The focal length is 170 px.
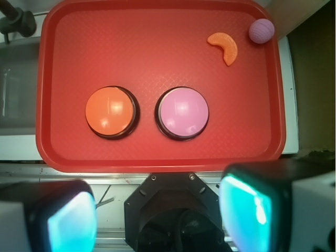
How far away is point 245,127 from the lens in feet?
0.953

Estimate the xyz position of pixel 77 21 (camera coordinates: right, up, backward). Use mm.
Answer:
(-145, 190, -293)

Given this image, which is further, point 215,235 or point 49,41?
point 49,41

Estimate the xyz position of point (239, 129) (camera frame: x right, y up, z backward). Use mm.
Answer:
(136, -1, -290)

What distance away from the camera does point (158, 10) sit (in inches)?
11.72

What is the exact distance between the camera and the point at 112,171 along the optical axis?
274 mm

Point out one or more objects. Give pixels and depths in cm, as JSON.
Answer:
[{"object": "pink ball", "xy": [261, 31], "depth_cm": 27.1}, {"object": "red tray", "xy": [53, 153], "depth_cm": 27.8}, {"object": "orange button", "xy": [109, 111], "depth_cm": 26.0}]

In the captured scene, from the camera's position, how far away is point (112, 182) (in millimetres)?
282

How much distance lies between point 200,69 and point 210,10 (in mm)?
116

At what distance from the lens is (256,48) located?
0.979 ft

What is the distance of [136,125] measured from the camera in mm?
284

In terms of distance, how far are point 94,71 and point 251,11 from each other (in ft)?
0.992

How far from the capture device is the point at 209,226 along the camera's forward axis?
0.194 metres

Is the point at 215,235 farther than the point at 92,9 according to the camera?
No

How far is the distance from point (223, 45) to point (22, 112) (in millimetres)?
368

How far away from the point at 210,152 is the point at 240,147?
53 millimetres

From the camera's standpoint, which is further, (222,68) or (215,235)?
(222,68)

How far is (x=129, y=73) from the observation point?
0.951 ft
